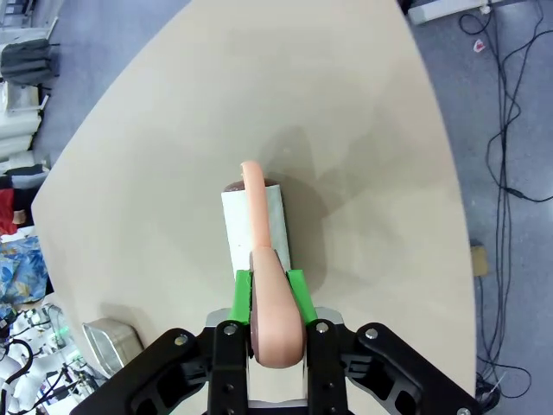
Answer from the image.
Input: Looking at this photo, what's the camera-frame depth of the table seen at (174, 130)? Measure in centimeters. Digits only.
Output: 31.4
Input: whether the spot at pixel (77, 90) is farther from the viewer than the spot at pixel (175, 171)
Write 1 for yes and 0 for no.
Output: 1
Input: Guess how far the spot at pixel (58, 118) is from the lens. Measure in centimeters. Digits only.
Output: 266.2
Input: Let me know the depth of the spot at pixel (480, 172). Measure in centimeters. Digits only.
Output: 86.7
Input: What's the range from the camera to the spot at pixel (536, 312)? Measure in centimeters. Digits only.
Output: 81.8
